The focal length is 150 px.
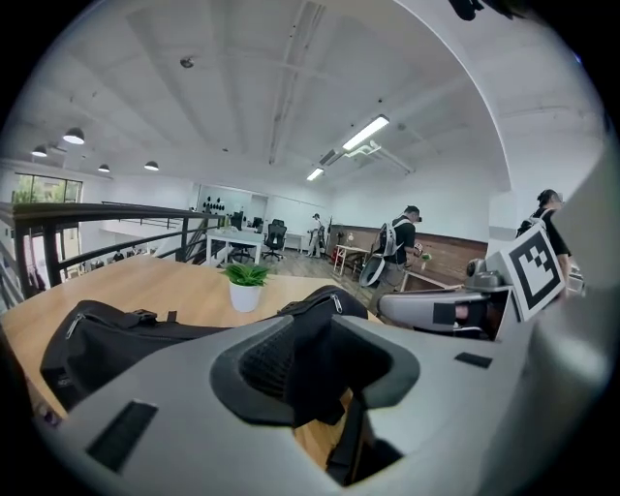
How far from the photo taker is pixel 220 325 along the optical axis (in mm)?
320

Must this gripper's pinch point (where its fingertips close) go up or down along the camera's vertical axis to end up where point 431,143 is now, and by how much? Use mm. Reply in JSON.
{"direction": "up", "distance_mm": 1948}

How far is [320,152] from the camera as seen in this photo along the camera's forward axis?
4.020m

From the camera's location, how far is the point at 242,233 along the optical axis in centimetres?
237.8

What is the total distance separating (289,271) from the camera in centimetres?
322.5

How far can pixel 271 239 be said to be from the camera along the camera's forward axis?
3882 millimetres

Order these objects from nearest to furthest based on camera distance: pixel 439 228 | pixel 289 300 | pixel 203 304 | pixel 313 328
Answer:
1. pixel 313 328
2. pixel 203 304
3. pixel 289 300
4. pixel 439 228

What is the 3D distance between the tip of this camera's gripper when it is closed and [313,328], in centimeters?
9.2

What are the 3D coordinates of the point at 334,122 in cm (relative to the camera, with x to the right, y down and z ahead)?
(52.7, -268.5, 259.5)

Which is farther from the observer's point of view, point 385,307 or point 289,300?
point 289,300

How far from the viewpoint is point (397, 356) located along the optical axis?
52 mm

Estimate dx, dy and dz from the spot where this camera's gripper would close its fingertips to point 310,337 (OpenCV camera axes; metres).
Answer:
(-0.008, 0.069, 0.064)

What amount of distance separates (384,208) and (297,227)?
3.426 meters

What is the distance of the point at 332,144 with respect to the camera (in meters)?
3.470

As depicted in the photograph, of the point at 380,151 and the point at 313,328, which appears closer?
the point at 313,328

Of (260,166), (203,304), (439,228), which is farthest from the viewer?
(260,166)

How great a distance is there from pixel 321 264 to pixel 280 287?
3848mm

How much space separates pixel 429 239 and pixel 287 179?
5274 mm

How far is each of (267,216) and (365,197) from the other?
3692mm

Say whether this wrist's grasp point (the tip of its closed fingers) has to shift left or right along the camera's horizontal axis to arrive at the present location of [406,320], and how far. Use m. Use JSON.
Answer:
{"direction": "right", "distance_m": 0.086}

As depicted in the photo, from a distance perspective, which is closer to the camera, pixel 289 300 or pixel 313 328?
pixel 313 328

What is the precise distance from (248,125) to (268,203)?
2924 millimetres

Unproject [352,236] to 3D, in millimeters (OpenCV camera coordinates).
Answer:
(1134, -237, 3874)

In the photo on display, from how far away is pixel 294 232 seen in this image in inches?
231.42

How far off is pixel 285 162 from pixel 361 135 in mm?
3750

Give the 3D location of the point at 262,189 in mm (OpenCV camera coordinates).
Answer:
(-1930, -2242, 5433)

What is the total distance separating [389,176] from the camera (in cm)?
327.1
